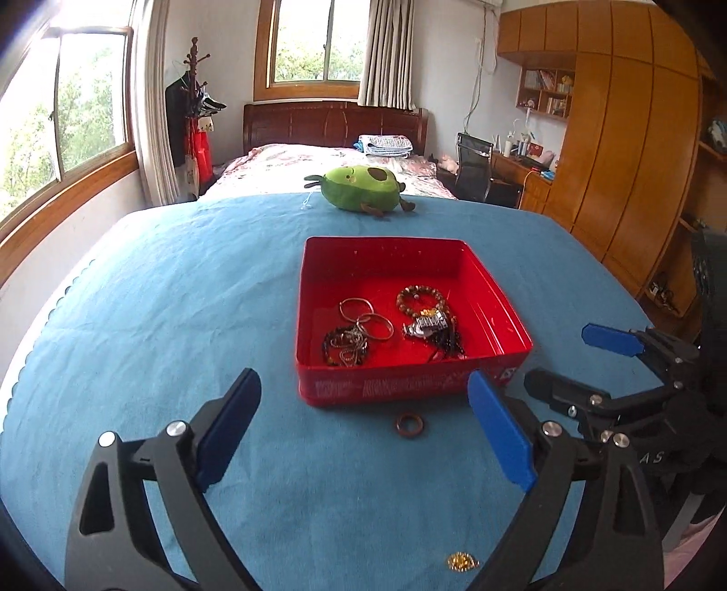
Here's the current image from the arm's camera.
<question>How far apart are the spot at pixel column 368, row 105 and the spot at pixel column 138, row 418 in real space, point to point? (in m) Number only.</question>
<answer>2.75</answer>
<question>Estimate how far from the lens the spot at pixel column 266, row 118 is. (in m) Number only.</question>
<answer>2.12</answer>
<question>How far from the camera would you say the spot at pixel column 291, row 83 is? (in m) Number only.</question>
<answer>2.02</answer>
